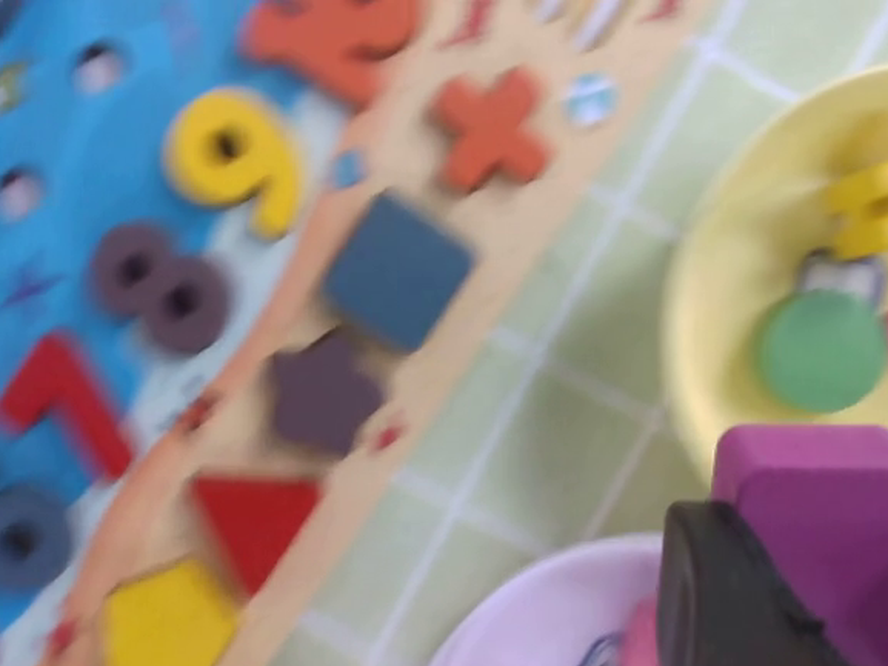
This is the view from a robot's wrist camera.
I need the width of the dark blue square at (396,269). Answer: 3.3 cm
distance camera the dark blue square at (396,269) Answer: 25.4 cm or so.
